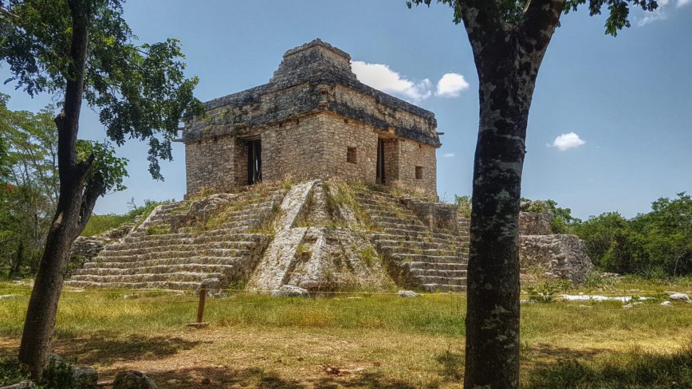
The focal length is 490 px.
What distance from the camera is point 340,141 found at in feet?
54.7

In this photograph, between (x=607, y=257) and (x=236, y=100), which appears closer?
(x=236, y=100)

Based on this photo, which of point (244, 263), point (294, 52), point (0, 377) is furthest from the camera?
point (294, 52)

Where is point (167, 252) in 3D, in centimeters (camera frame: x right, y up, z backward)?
(-507, -166, -1397)

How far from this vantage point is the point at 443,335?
7.06 metres

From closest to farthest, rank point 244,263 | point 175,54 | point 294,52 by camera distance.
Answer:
1. point 175,54
2. point 244,263
3. point 294,52

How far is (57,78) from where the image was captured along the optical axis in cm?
722

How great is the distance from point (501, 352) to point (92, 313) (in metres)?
7.95

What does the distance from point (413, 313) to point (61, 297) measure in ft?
27.1

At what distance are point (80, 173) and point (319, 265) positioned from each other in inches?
268

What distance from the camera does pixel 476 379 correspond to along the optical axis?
354cm

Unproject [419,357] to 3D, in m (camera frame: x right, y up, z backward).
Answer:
(0.85, -1.88, -5.67)

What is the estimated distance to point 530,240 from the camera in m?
16.5

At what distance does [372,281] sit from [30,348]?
7.94 m

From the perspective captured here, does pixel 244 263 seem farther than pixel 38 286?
Yes

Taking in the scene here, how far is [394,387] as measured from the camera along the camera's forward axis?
15.0 feet

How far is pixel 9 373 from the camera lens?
402cm

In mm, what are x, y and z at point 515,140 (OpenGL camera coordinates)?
(1319, 422, -3818)

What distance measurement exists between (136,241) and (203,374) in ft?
39.3

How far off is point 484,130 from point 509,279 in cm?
117

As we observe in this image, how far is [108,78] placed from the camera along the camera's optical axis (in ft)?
24.7

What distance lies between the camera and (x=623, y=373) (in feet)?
14.8

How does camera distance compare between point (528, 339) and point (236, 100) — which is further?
point (236, 100)
